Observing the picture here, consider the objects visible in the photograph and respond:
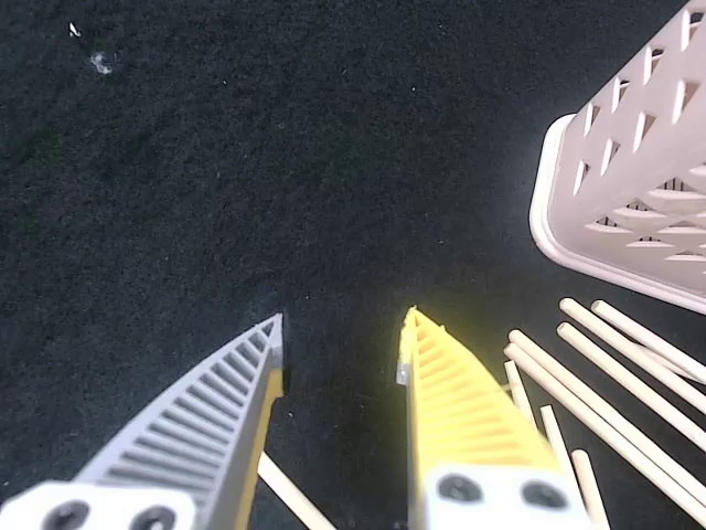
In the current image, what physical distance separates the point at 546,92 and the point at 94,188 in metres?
0.196

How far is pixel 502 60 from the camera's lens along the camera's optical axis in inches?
9.13

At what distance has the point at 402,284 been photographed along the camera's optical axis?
0.629ft

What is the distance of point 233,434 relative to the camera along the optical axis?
0.085 m

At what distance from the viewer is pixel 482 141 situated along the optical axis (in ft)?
0.711

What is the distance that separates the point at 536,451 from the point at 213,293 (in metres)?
0.124

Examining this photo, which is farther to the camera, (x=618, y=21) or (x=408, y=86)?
(x=618, y=21)

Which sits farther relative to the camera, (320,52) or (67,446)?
(320,52)

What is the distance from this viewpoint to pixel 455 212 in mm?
204

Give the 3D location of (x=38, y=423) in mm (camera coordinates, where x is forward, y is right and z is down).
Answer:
(159, -96, 52)

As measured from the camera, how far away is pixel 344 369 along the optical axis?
0.587ft

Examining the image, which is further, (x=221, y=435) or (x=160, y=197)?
(x=160, y=197)

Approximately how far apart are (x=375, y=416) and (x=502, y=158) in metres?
0.120

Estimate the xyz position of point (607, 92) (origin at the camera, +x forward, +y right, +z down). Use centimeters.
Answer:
(18.4, 9.8, -6.1)

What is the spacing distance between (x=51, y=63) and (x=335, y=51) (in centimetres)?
11.5

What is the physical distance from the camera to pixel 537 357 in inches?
7.48

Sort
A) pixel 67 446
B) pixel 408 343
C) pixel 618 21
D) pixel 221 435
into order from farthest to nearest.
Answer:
pixel 618 21 → pixel 67 446 → pixel 408 343 → pixel 221 435

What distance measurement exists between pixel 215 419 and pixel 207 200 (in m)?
0.116

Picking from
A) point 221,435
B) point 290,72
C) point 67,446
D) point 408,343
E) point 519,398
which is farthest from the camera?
point 290,72

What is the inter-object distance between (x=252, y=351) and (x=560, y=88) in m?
0.197

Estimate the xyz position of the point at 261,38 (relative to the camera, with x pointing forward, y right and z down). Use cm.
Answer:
(21.6, -3.4, -9.4)

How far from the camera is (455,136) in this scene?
0.215 m

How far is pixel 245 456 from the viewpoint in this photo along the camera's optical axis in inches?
3.51
